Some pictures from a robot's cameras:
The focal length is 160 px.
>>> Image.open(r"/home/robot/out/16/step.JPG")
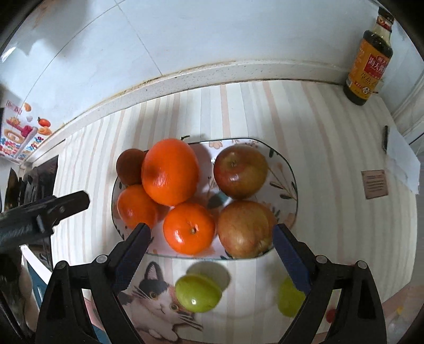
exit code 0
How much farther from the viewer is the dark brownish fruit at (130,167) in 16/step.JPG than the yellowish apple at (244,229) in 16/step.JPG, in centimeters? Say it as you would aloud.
six centimetres

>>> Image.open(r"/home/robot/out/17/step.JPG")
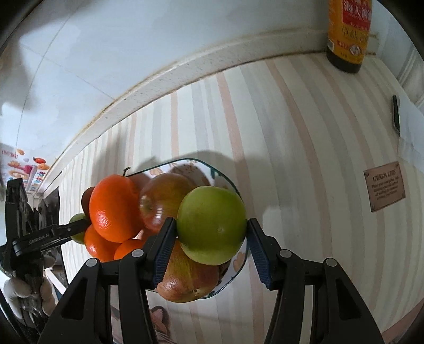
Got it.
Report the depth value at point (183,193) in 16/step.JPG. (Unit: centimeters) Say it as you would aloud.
nineteen centimetres

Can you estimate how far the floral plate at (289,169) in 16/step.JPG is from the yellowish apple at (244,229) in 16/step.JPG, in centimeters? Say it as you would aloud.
ten centimetres

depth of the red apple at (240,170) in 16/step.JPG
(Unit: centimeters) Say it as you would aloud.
seventeen centimetres

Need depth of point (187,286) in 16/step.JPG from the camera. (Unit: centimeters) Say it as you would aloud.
seventeen centimetres

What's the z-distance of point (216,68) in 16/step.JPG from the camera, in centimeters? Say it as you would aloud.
twenty-six centimetres

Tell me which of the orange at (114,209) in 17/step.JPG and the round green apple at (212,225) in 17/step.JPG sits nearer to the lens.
the round green apple

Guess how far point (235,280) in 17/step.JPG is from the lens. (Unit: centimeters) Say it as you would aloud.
sixteen centimetres

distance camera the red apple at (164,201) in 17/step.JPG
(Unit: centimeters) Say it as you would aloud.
fourteen centimetres

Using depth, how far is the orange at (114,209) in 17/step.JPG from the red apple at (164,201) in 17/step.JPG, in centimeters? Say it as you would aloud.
seven centimetres

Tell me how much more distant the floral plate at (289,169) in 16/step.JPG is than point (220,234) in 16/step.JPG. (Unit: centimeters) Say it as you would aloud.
three centimetres

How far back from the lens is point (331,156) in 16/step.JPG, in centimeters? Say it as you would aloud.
twenty-one centimetres

